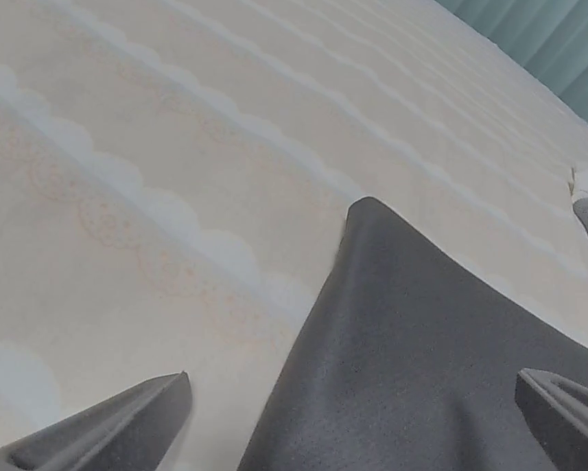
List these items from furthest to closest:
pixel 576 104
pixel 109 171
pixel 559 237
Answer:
1. pixel 576 104
2. pixel 559 237
3. pixel 109 171

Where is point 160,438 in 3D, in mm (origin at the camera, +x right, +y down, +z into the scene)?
(-36, 52, 85)

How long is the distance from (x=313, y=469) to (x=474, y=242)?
17.1cm

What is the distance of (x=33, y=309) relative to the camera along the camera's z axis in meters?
0.099

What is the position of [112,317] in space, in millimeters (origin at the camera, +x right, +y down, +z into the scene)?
(-58, 26, 108)

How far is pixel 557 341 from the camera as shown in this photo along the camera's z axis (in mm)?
151

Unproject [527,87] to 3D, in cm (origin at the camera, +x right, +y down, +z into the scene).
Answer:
(55.5, -35.6, 69.5)

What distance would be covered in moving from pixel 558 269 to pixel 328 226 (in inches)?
8.04

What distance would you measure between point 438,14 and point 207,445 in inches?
38.02

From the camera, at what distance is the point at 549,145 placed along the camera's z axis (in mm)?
445

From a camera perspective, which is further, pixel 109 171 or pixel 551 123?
pixel 551 123

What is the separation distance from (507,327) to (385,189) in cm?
10.1

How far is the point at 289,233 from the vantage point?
15.6 centimetres

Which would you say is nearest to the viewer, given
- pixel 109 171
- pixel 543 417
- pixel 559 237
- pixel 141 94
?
pixel 543 417

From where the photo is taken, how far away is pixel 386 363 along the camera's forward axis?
0.390 feet

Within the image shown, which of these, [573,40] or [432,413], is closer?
[432,413]

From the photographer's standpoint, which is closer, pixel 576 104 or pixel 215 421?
pixel 215 421

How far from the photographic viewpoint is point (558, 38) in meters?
1.029

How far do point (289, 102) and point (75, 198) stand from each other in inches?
5.47

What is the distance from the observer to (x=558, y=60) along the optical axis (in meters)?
1.081

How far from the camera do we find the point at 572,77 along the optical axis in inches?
43.03

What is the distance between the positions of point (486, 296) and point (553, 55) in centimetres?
151.5

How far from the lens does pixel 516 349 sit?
141mm
